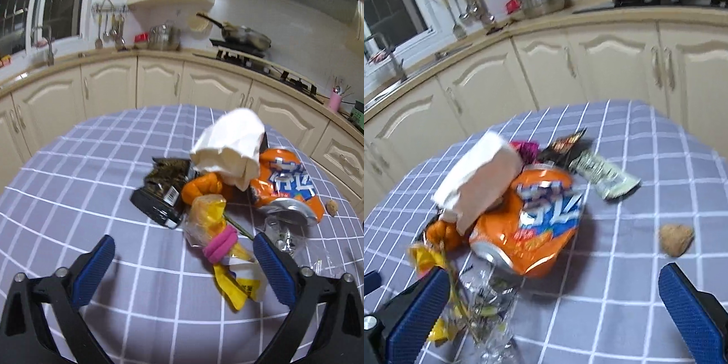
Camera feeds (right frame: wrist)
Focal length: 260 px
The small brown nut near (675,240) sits 16.6 cm from the camera.
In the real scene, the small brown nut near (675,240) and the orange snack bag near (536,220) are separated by 10.9 cm, point to point.
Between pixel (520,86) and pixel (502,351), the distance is 134.8 cm.
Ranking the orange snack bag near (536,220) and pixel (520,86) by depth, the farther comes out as pixel (520,86).
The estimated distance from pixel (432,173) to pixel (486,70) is 97.4 cm.
